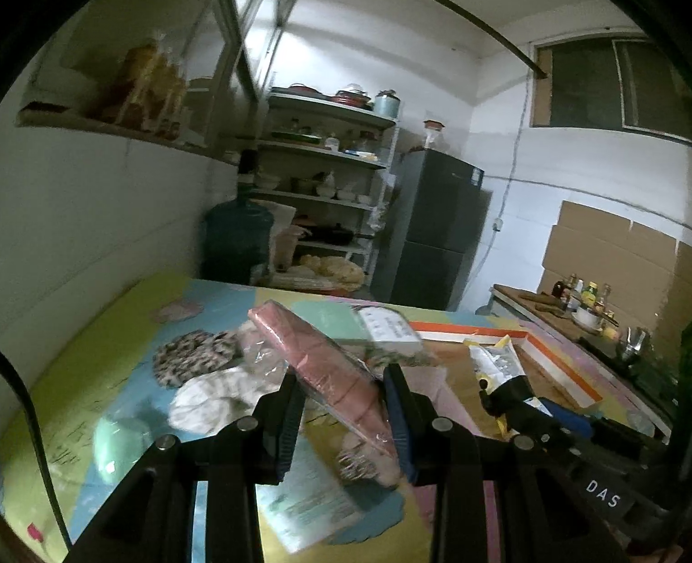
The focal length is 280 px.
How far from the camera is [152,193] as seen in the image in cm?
44.6

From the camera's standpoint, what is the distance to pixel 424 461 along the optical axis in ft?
0.21

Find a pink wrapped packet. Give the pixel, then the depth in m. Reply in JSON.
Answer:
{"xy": [322, 359], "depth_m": 0.106}

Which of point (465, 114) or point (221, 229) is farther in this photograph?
point (465, 114)

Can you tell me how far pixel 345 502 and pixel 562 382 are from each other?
1.420ft

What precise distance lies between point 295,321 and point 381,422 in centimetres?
5.4

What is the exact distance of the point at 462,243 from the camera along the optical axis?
2131mm

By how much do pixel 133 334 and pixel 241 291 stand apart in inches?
8.45

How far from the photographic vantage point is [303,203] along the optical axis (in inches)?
83.42

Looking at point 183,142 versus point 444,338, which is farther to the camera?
point 183,142

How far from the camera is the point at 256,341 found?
233mm

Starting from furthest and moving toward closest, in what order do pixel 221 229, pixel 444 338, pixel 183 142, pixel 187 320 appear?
1. pixel 221 229
2. pixel 183 142
3. pixel 444 338
4. pixel 187 320

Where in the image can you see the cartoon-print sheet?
(78, 382)

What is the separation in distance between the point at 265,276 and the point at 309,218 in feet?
4.01

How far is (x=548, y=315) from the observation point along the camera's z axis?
1.00m

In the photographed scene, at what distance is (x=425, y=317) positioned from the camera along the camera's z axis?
1.711 feet

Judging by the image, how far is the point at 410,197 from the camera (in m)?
1.96

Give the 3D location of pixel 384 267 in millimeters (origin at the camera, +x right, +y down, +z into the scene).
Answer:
(315, -112, 2263)

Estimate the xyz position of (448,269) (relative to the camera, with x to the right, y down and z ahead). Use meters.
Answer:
(0.845, -0.108, 2.191)
